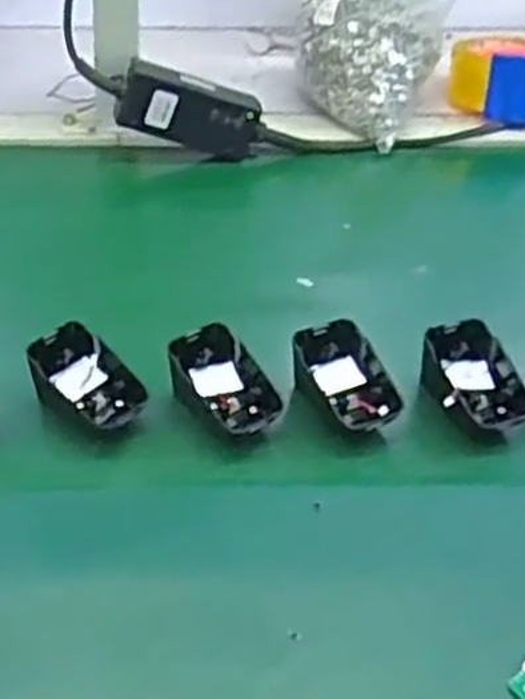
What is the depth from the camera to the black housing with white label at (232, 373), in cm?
52.7
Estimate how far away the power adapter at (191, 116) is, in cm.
75.3
